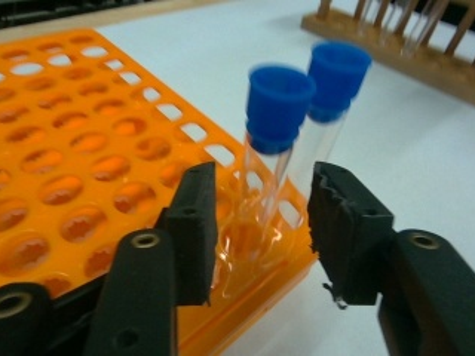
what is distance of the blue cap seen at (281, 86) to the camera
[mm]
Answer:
approximately 80 mm
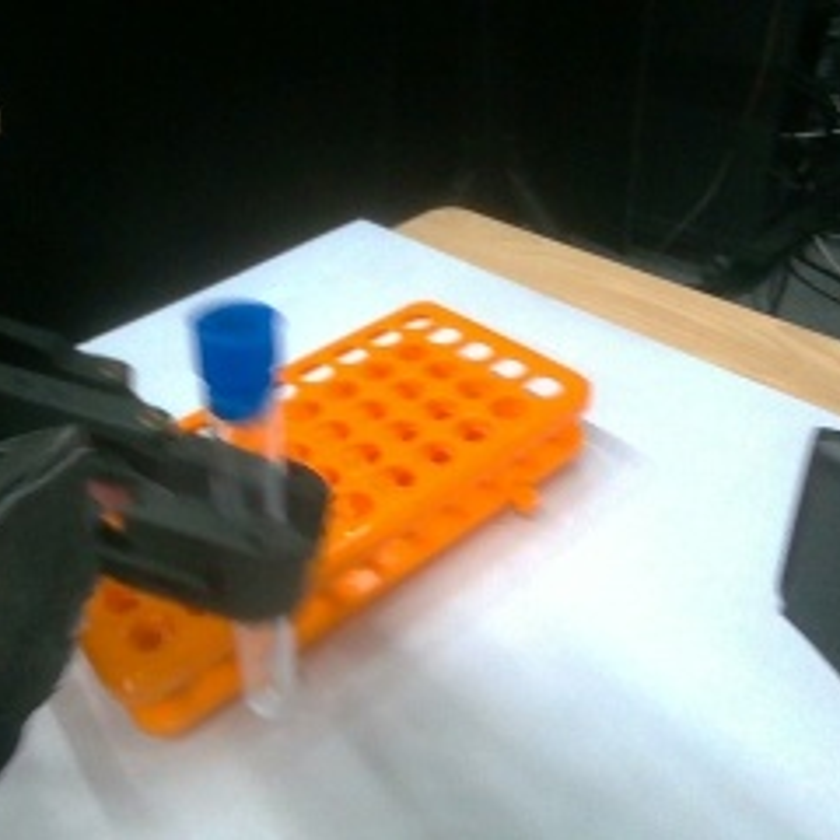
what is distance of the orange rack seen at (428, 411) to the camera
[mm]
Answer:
approximately 356 mm
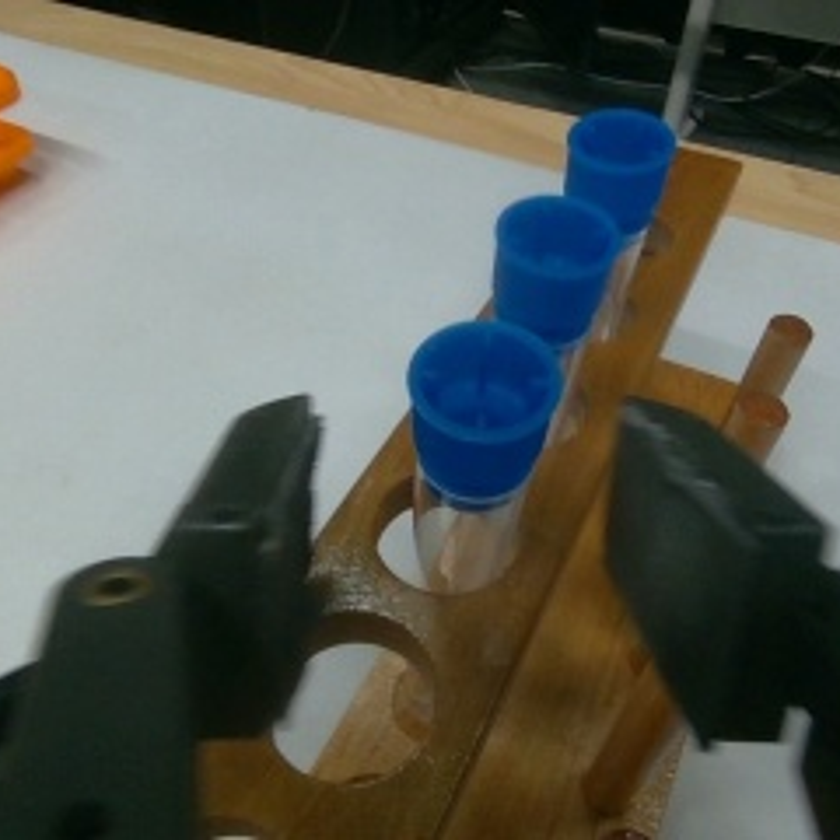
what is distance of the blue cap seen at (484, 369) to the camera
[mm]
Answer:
approximately 79 mm
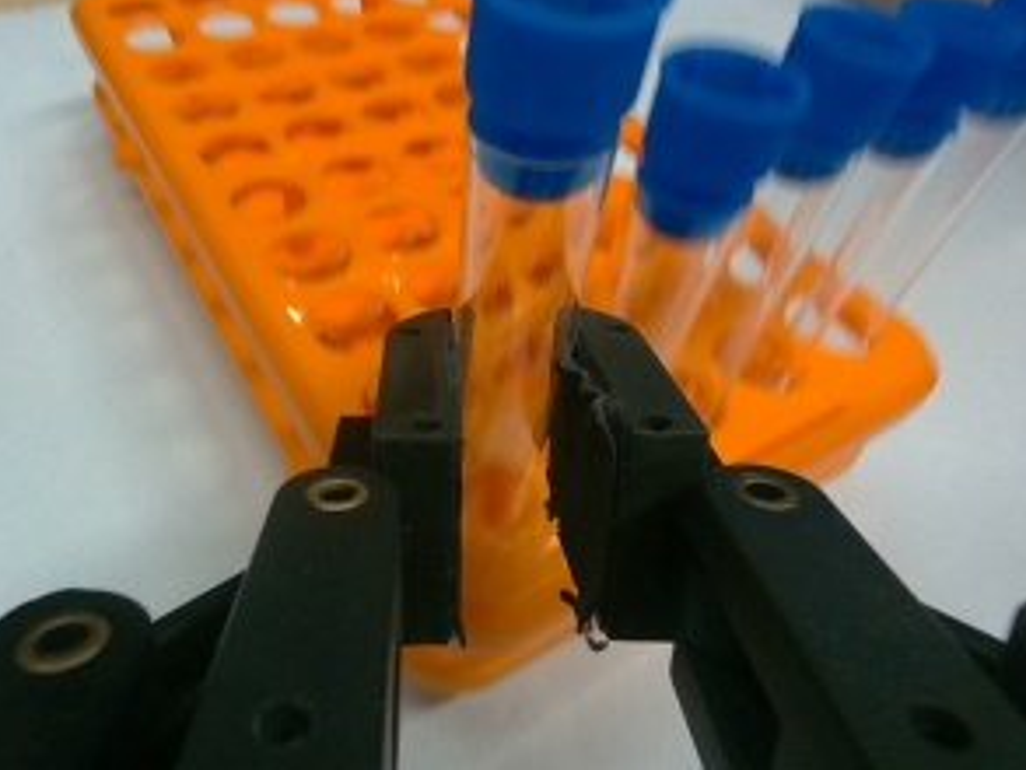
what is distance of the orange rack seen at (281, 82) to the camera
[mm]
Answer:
approximately 216 mm
